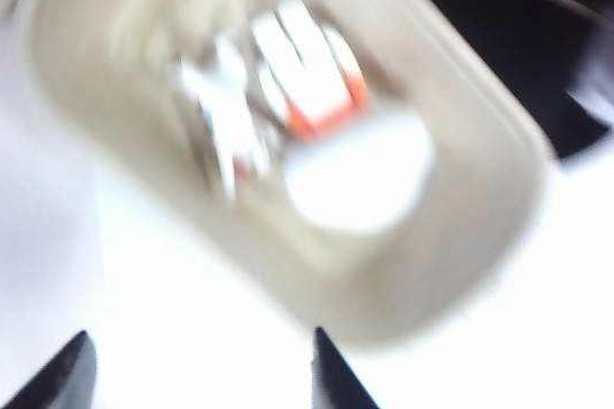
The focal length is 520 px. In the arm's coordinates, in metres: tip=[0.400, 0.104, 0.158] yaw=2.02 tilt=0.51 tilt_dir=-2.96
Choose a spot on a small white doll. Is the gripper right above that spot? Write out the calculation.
Small white doll: at (222, 119)
Where the gripper would land: (198, 230)
Error right in the image ≈ 0.009 m
Error up in the image ≈ 0.037 m
Image right, in the arm's axes = (cos(yaw), sin(yaw)) = (cos(2.02), sin(2.02)) = (-0.434, 0.901)
Image up, in the arm's axes = (-sin(yaw), cos(yaw)) = (-0.901, -0.434)
Move = error right × image right + error up × image up = 0.009 × (-0.434, 0.901) + 0.037 × (-0.901, -0.434) = (-0.037, -0.008) m
Goal = tip + move = (0.400, 0.104) + (-0.037, -0.008) = (0.363, 0.096) m
Distance to move = √((-0.037)² + (-0.008)²) = 0.038 m
Lined up (within 0.02 m)? 0.038 ≥ 0.02, so no
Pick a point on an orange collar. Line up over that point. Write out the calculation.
Orange collar: at (322, 122)
Where the gripper would land: (198, 230)
Error right in the image ≈ 0.046 m
Error up in the image ≈ 0.036 m
Image right, in the arm's axes = (cos(yaw), sin(yaw)) = (cos(2.02), sin(2.02)) = (-0.434, 0.901)
Image up, in the arm's axes = (-sin(yaw), cos(yaw)) = (-0.901, -0.434)
Move = error right × image right + error up × image up = 0.046 × (-0.434, 0.901) + 0.036 × (-0.901, -0.434) = (-0.052, 0.026) m
Goal = tip + move = (0.400, 0.104) + (-0.052, 0.026) = (0.348, 0.130) m
Distance to move = √((-0.052)² + 0.026²) = 0.058 m
Lined up to begin with (within 0.02 m)? 0.058 ≥ 0.02, so no
